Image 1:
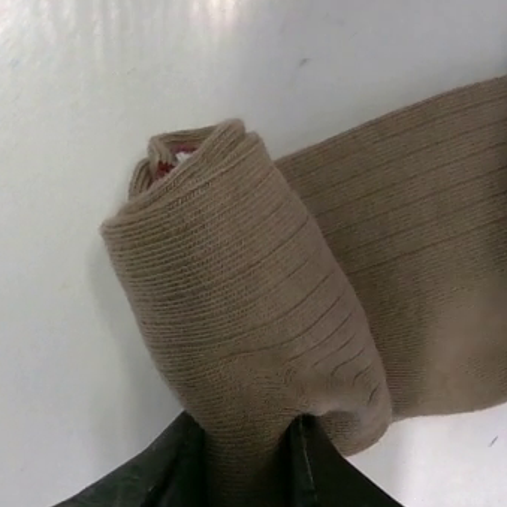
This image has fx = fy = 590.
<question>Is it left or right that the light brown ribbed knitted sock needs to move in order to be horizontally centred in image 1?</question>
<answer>left</answer>
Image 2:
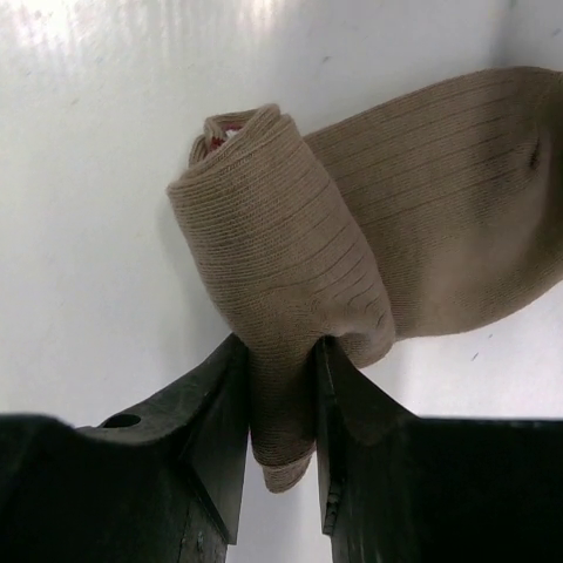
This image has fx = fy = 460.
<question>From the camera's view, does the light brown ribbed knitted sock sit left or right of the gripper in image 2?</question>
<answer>right</answer>
